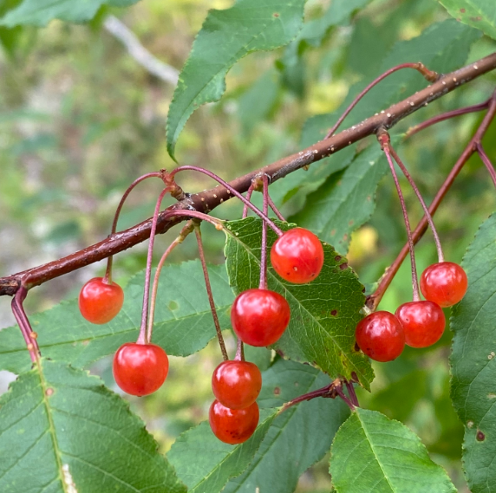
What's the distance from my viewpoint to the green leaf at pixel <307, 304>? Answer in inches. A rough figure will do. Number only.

4

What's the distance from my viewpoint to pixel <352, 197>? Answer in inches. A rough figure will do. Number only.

5

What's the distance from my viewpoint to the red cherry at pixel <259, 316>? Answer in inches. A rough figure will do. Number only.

3

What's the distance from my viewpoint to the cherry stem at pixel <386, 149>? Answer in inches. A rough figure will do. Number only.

4

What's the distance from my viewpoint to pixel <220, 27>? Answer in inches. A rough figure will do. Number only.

4

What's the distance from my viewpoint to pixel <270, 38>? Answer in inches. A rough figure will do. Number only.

4

